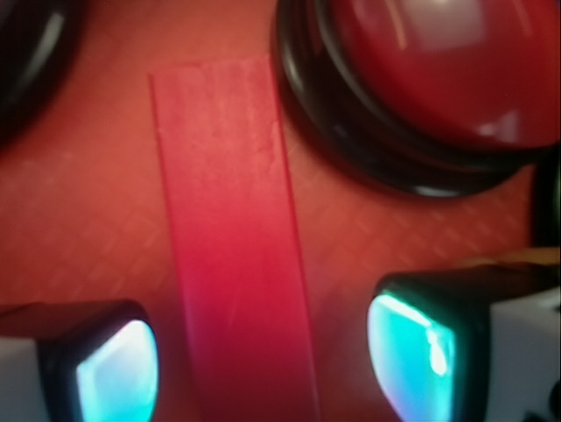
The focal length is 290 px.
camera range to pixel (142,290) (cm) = 7.6
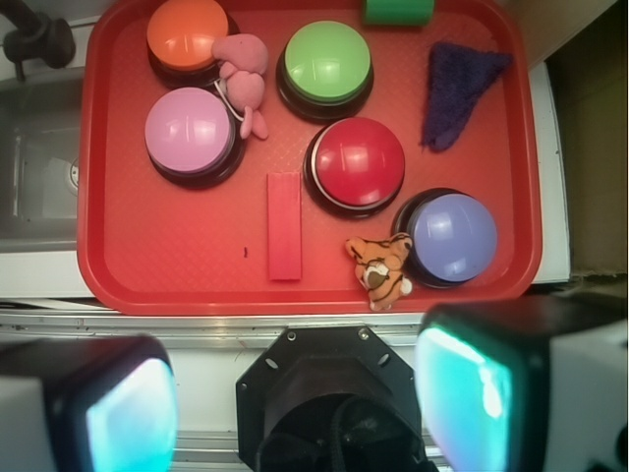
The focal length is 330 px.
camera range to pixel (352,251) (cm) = 26.7
